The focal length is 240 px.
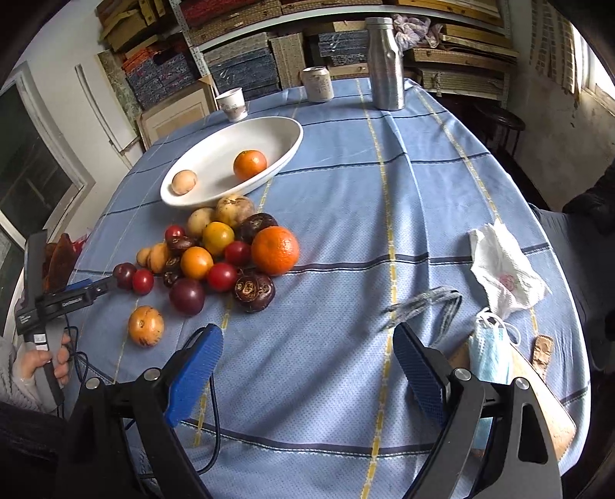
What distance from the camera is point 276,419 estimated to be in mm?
153

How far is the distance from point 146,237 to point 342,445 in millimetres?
394

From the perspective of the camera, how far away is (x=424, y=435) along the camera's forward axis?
12.0 cm

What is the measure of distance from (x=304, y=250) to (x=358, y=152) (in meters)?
0.187

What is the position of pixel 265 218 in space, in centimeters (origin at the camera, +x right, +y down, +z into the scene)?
(-4.8, -4.6, 25.1)

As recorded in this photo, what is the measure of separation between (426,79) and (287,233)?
4.504 ft

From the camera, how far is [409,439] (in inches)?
4.78

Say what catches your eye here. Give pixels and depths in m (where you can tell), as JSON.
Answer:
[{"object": "crumpled white tissue", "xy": [504, 269], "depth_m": 0.169}, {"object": "metal bottle", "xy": [386, 63]}, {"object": "paper cup", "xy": [233, 104], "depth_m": 0.480}, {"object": "can", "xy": [317, 83], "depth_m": 0.427}, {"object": "large orange", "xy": [275, 250], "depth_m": 0.205}, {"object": "blue face mask", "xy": [492, 353], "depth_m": 0.113}]

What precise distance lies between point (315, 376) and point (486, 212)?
252 mm

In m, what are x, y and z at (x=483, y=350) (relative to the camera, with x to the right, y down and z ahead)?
(0.117, 0.060, 0.119)

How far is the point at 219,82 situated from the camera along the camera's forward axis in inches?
41.84

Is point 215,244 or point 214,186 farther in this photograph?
point 214,186

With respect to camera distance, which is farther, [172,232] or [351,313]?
[172,232]

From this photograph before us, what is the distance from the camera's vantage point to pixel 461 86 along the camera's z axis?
0.856 meters

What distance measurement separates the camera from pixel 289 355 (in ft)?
0.601

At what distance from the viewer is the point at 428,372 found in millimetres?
72

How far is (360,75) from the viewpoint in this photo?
3.316 feet

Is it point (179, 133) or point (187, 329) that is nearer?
point (187, 329)
